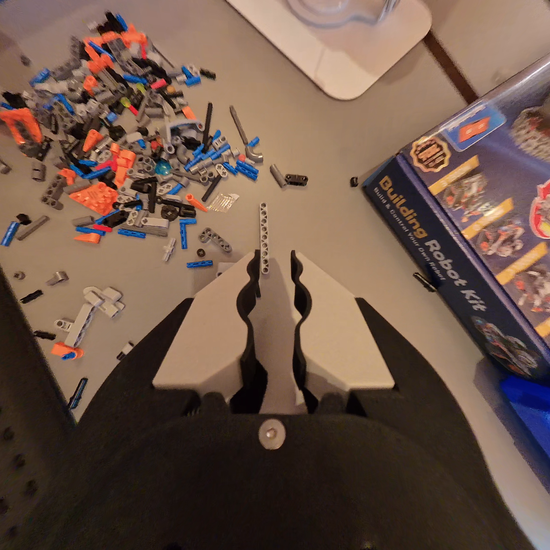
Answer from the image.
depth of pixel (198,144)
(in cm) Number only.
23.5
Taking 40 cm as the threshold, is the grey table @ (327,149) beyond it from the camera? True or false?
False.
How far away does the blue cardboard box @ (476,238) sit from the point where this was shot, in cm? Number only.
17.9
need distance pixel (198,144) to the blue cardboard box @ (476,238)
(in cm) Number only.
26.2
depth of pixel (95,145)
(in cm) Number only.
22.6
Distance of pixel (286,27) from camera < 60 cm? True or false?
True.
